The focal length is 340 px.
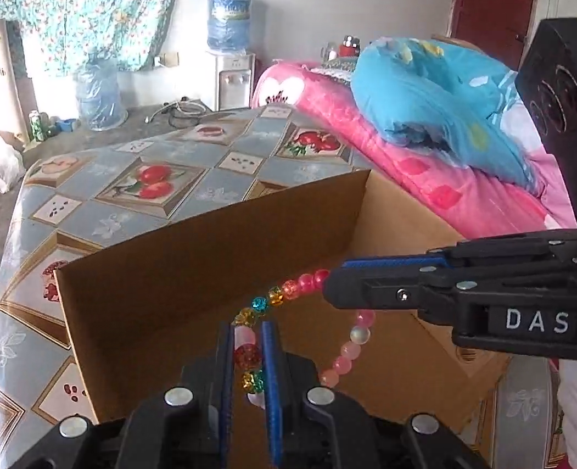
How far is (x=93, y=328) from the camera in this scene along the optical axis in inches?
8.92

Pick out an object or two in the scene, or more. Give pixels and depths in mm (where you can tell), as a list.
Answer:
- fruit-print tablecloth (132, 188): 438 mm
- bead strand (300, 285)

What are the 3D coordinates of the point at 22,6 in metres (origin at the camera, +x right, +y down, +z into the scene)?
(-1.323, -1.252, 1.042)

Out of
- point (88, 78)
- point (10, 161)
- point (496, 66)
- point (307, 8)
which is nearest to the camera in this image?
point (496, 66)

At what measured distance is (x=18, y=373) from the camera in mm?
212

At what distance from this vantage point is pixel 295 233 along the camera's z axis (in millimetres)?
314

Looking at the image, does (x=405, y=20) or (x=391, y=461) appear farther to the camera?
(x=405, y=20)

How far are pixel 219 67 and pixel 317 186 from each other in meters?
1.74

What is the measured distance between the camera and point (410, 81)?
50.2 centimetres

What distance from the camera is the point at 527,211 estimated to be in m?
0.48

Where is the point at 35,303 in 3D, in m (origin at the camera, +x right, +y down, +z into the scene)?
(-0.259, 0.070, 0.271)

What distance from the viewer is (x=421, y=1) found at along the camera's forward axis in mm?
2089

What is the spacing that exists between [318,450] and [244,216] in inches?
8.60

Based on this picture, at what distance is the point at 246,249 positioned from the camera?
0.955 ft

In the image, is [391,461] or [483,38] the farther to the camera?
[483,38]

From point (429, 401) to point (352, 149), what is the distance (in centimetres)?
42.3

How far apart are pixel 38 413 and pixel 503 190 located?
0.72 m

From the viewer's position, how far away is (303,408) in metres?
0.07
